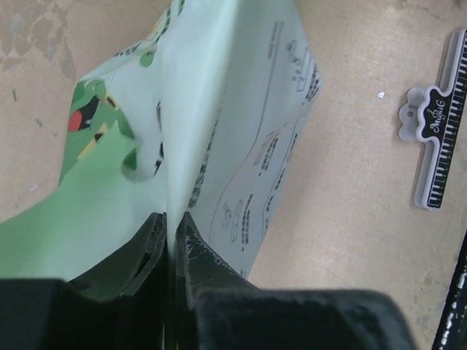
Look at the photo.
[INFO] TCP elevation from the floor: 6.1 inches
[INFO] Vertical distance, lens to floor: 11.9 inches
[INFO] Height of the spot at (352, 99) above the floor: 0.0 inches
